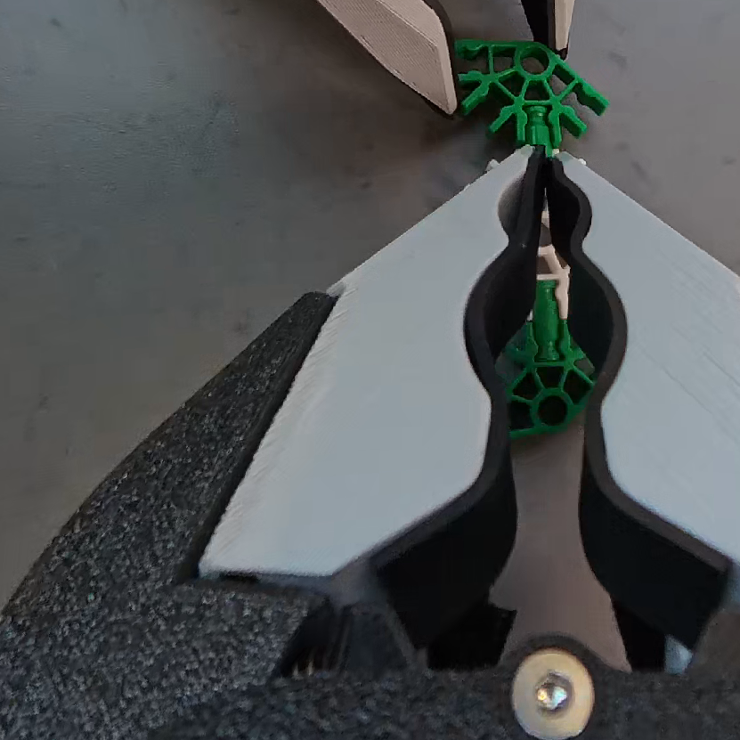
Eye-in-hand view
What depth does the camera see the point at [54, 410] at (mm)?
162 millimetres
For the point at [353, 49] and the point at [472, 254], whose distance to the camera is larger?
the point at [353, 49]
Distance from the point at [540, 53] to the point at [472, 254] (mm)?
71 millimetres
The point at [528, 372] and the point at [54, 410]: distance (mm)?
92 millimetres
What's the z-distance of the point at [540, 53] from the camera (mm)?
145 millimetres
The point at [385, 107] or the point at [474, 723], farther from camera?
the point at [385, 107]
Please report the distance between the lens and the point at [528, 372]. I need it in mm.
150 millimetres
